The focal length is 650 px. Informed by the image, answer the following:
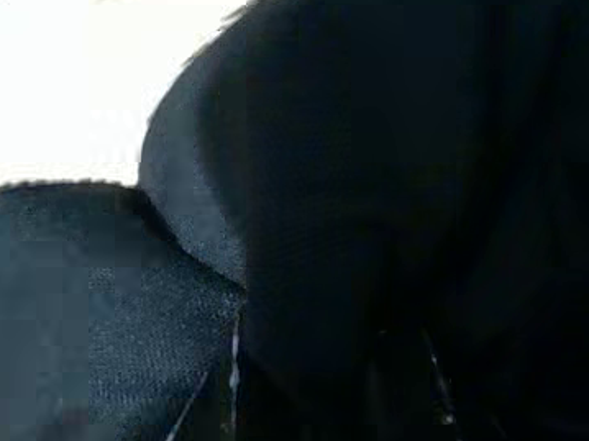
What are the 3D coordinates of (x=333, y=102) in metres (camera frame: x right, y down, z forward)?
(0.006, -0.019, 0.106)

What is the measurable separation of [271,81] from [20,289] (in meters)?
0.06

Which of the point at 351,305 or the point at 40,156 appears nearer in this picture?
the point at 351,305

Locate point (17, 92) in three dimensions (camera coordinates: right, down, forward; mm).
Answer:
(-66, -31, 150)

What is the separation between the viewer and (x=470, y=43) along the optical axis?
0.11m

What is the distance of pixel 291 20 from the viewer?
0.361ft

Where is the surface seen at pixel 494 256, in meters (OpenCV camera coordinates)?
(0.034, 0.006, 0.111)

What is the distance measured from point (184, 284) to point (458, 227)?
0.150 feet

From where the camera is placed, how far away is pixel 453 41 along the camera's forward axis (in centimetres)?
11.3

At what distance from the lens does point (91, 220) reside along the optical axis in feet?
0.39

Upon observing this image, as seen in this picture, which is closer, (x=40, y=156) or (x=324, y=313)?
(x=324, y=313)

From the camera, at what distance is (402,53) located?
0.11m

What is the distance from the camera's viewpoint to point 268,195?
9.9cm

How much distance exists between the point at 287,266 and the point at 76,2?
0.356ft

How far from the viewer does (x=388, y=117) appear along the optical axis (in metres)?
0.11

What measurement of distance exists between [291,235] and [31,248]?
52mm

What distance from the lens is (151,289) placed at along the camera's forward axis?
0.10 m

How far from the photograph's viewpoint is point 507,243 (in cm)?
11.2

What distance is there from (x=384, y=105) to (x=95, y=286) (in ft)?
0.19

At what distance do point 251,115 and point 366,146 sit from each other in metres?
0.02
